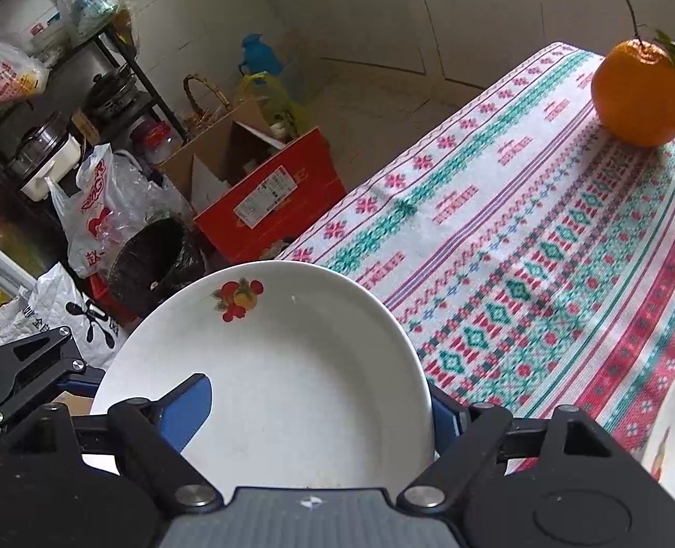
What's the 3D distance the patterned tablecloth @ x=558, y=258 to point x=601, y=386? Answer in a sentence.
The vector from the patterned tablecloth @ x=558, y=258 to point x=601, y=386 has a length of 78 mm.
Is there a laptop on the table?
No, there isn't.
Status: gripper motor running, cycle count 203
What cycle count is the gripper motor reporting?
The reported cycle count is 203.
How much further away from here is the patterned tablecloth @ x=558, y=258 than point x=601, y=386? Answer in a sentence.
Depth-wise, the patterned tablecloth @ x=558, y=258 exceeds point x=601, y=386 by 46 mm.
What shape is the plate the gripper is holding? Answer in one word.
Round
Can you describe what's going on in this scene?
A black gripper with blue pads is holding a white plate decorated with a small red and orange fruit design. Beside it is a table covered in a red, green and white patterned cloth, with an orange fruit near the far edge. In the background there are plastic bags, a red cardboard box and a dark rack holding pots.
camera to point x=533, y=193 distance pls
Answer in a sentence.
The photo places point x=533, y=193 at a depth of 230 mm.
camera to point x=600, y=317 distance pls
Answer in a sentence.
Looking through the camera, point x=600, y=317 is about 172 mm away.
